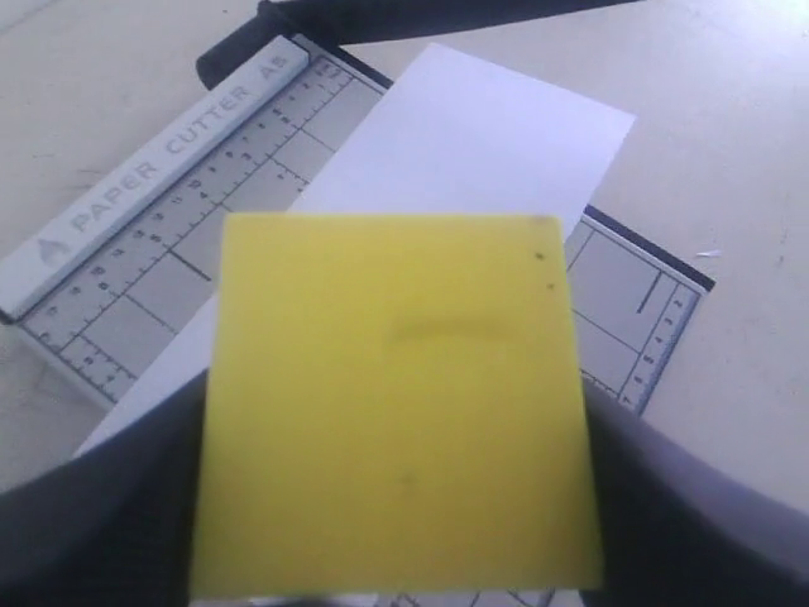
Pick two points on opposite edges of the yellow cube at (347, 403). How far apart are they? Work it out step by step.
Actual size ≈ 6.0 cm
Opposite edges: (206, 406), (583, 399)
Size in pixels = √((583 − 206)² + (406 − 399)²) = 377 px
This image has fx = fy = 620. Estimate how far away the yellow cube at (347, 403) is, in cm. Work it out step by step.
Depth = focal length × actual size ÷ size in pixels = 620 × 6.0 ÷ 377 = 9.9 cm
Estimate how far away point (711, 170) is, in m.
0.335
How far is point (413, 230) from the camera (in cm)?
11.0
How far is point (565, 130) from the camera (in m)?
0.294
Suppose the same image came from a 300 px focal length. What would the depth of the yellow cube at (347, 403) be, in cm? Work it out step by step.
Depth = focal length × actual size ÷ size in pixels = 300 × 6.0 ÷ 377 = 4.8 cm
